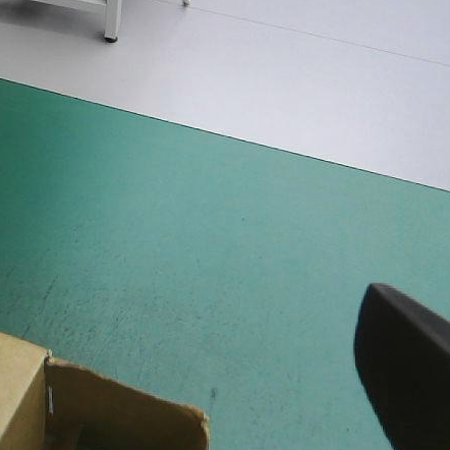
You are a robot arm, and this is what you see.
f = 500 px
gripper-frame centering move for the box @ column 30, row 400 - 8 centimeters left, 16 centimeters down
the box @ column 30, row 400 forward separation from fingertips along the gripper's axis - 14 centimeters
